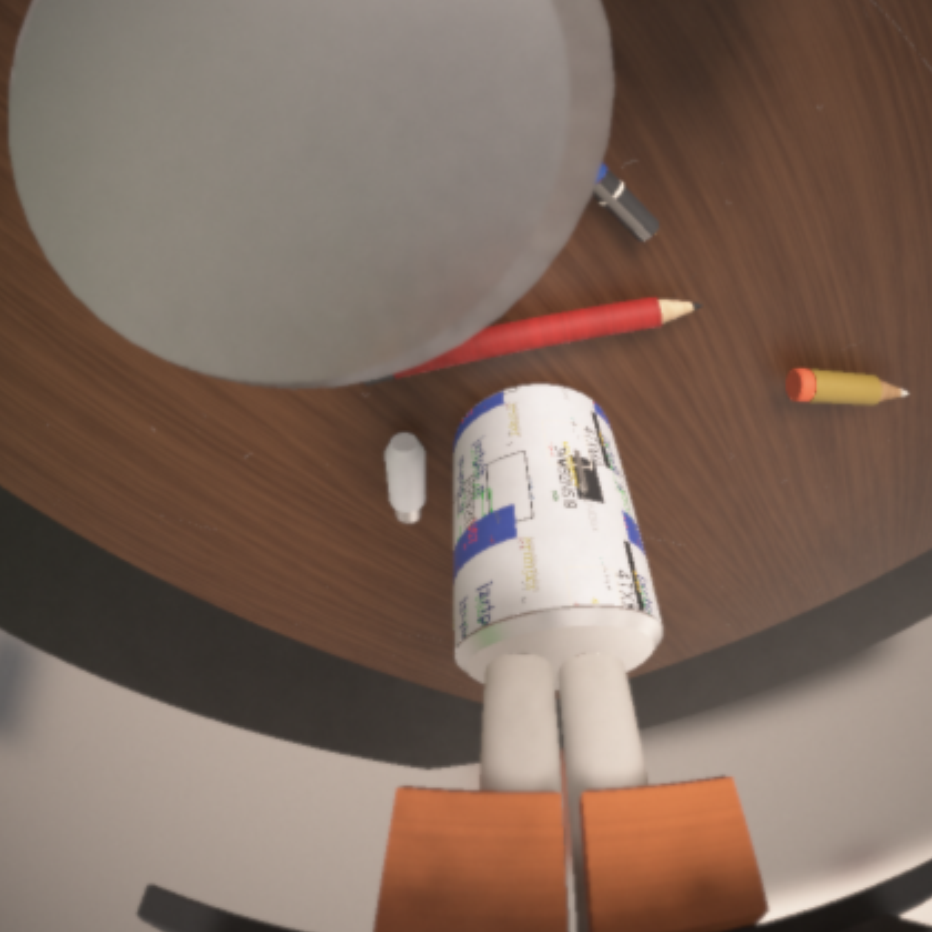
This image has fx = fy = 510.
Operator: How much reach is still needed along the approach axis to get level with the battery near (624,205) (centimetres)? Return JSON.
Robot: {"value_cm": 10.8}
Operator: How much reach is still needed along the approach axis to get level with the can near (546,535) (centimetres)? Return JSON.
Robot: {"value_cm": 7.2}
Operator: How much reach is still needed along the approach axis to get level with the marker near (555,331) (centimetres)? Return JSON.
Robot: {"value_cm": 12.4}
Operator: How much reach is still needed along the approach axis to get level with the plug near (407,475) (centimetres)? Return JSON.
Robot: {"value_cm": 14.0}
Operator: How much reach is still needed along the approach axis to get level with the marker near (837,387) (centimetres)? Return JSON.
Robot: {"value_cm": 14.0}
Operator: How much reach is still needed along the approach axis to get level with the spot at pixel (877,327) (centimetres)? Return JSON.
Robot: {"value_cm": 14.4}
